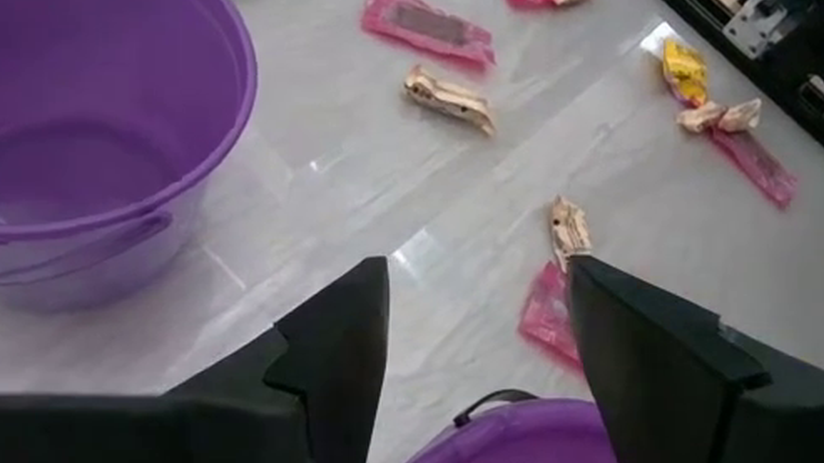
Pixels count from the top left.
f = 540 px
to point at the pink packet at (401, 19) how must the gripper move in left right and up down Left: 3 centimeters, up: 4 centimeters
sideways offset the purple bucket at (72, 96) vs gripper Left: 19 centimeters
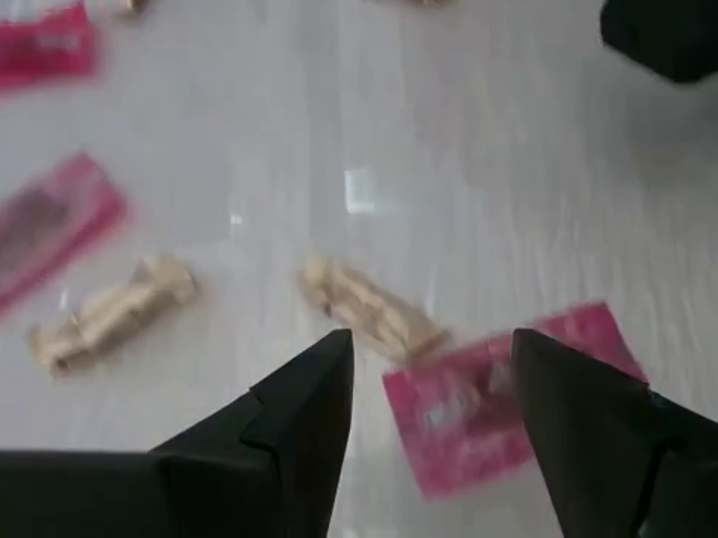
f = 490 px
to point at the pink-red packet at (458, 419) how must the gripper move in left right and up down Right: 2 centimeters, down: 8 centimeters
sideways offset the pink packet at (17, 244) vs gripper Left: 21 centimeters
